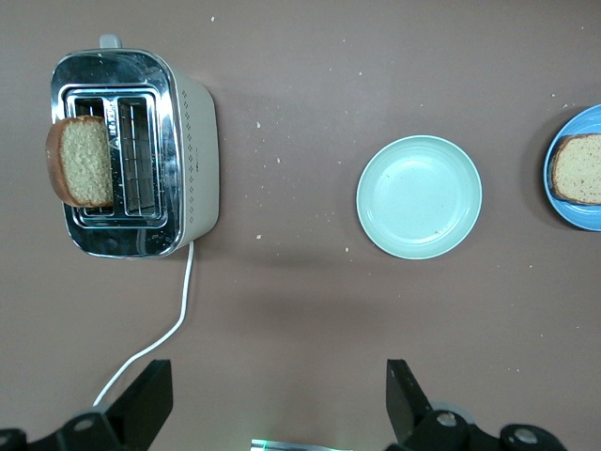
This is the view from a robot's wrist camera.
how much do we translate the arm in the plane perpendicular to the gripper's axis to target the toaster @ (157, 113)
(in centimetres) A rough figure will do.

Pointing the fingers straight at the toaster calls for a shift of 16 cm left and 17 cm up.

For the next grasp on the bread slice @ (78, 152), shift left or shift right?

With the gripper as reference, the bread slice @ (78, 152) sits to the left.

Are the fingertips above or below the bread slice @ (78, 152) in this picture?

In the picture, the fingertips are below the bread slice @ (78, 152).

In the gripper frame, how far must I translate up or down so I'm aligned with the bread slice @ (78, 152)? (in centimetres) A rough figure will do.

Looking through the wrist camera, the vertical separation between the gripper's forward line and the bread slice @ (78, 152) is 13 cm up.

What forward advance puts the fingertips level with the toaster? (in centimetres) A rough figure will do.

Moving straight along its axis, the tool tip reaches the level of the toaster after 27 cm.

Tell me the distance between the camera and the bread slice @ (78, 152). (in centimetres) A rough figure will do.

The depth of the bread slice @ (78, 152) is 41 cm.

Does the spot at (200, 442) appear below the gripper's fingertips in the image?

Yes.

